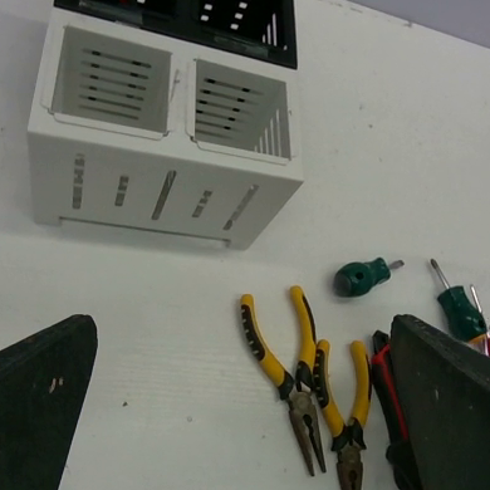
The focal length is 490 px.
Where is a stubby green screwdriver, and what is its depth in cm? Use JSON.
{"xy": [361, 277], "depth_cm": 46.6}
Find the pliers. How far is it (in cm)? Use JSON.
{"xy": [272, 368], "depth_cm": 41.9}
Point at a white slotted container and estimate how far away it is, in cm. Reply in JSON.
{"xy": [157, 194], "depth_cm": 36.1}
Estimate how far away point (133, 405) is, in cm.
38.1
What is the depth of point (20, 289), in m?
0.381
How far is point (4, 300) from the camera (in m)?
0.374
